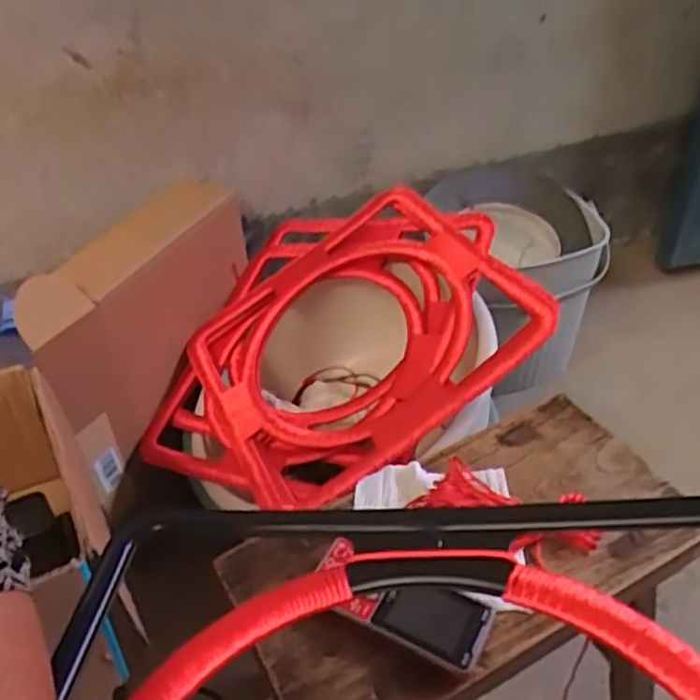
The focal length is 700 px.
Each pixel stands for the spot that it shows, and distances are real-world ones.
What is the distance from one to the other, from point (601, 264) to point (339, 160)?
1.446ft

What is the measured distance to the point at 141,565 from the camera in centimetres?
81.5

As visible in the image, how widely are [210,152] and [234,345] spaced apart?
266 mm

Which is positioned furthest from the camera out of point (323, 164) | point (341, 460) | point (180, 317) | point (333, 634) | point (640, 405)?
point (640, 405)

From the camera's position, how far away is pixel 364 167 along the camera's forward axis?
43.88 inches

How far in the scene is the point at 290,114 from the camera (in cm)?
100.0

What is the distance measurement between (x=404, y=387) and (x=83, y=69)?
1.601ft

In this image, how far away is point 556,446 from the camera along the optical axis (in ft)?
2.110

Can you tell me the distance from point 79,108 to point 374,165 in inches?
17.84

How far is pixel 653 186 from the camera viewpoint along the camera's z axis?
1436 millimetres

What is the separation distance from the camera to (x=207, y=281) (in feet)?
3.243

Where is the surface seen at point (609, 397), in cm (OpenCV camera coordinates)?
(49.5, 9.0, 134.2)

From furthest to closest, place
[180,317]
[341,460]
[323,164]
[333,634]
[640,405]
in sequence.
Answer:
[640,405], [323,164], [180,317], [341,460], [333,634]

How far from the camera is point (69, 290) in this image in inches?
28.20

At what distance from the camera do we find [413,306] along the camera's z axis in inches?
32.60

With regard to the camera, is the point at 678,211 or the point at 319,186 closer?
the point at 319,186

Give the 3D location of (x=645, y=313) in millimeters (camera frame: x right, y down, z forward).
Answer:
(574, -70, 1370)

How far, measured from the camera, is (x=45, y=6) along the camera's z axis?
68.6 centimetres

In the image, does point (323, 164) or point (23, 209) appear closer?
point (23, 209)

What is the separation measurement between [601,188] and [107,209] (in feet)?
3.137

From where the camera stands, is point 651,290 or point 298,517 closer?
point 298,517

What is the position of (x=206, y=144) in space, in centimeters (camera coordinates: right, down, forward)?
(-19.3, -27.6, 94.6)

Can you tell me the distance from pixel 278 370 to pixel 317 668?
750mm
